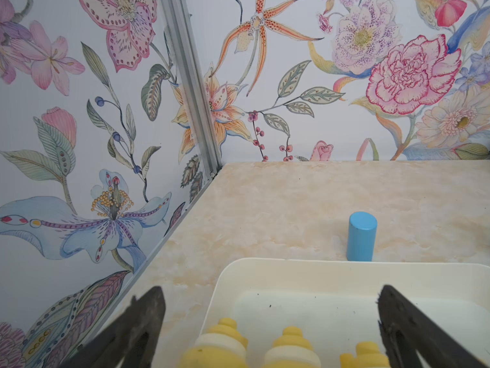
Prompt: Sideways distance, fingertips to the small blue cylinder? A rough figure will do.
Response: right 10 cm

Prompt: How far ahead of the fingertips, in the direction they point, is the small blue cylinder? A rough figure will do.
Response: roughly 13 cm

